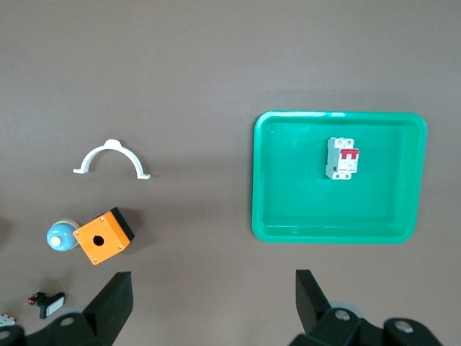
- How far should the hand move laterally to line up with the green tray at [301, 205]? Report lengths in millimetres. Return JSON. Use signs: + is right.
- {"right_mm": 159}
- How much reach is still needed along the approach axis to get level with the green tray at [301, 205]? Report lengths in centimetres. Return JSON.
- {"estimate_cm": 41.4}
